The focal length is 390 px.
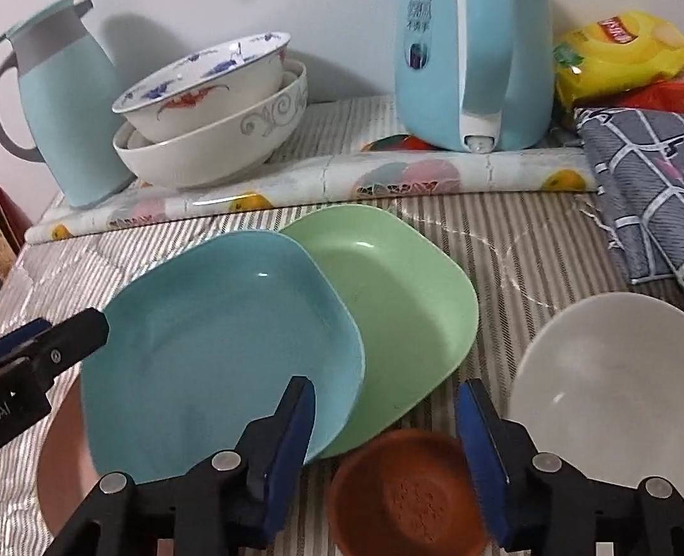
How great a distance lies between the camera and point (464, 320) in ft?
0.636

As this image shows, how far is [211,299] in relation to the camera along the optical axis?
0.717 ft

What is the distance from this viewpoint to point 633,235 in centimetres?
20.3

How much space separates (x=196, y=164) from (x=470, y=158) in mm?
210

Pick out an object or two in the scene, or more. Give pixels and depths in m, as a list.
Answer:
- brown saucer (409, 510): 0.157 m

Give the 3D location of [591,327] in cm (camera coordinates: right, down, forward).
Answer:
(11.1, 2.2, 14.8)

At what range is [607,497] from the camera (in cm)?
5.9

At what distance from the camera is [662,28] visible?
8.72 inches

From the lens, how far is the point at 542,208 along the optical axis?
26.2 centimetres

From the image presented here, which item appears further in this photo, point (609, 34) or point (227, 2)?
point (227, 2)

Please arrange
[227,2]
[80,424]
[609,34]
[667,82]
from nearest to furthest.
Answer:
[80,424], [667,82], [609,34], [227,2]

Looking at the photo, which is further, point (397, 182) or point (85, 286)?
point (85, 286)

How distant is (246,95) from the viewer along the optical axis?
28.5cm

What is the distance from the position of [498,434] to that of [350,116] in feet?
1.225

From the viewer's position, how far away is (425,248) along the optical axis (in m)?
0.223

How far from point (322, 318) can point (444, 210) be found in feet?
0.460

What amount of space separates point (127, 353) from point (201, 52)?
0.347 metres

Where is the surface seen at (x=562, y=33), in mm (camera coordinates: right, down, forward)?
(238, -282, 323)
